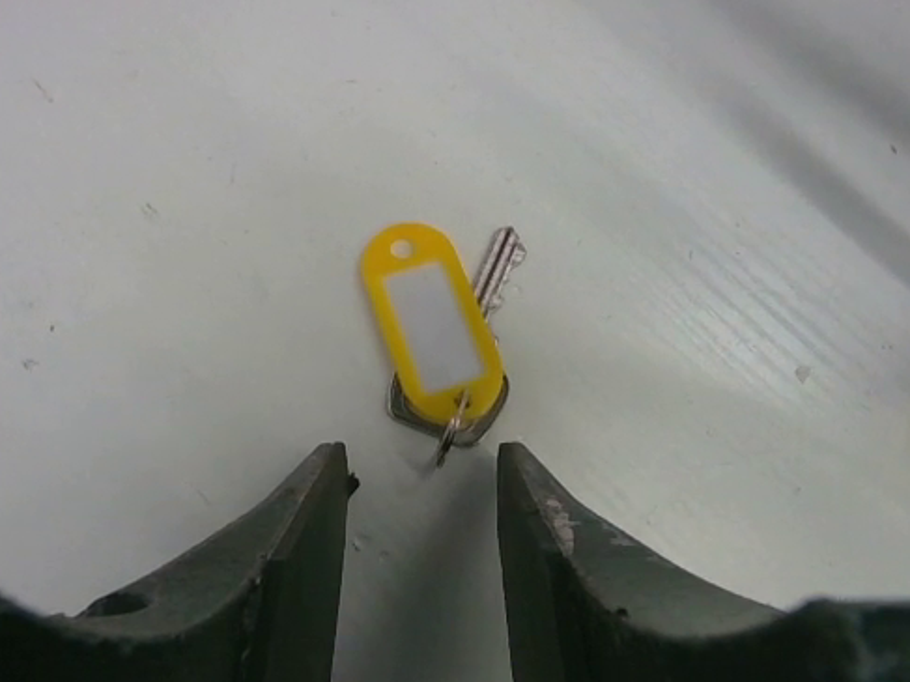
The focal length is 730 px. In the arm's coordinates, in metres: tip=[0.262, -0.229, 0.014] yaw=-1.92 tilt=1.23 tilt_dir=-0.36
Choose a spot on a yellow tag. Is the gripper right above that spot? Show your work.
Yellow tag: at (430, 339)
Spot straight below the gripper: (419, 463)
Error right in the image ≈ 0.002 m
Error up in the image ≈ 0.026 m
Image right, in the arm's axes = (cos(yaw), sin(yaw)) = (cos(-1.92), sin(-1.92)) = (-0.342, -0.940)
Image up, in the arm's axes = (-sin(yaw), cos(yaw)) = (0.940, -0.342)
Move = error right × image right + error up × image up = 0.002 × (-0.342, -0.940) + 0.026 × (0.940, -0.342) = (0.024, -0.011) m
Goal = tip + move = (0.262, -0.229) + (0.024, -0.011) = (0.286, -0.240) m
Length of the move = √(0.024² + (-0.011)²) = 0.026 m
Lined up (within 0.02 m)? 0.026 ≥ 0.02, so no
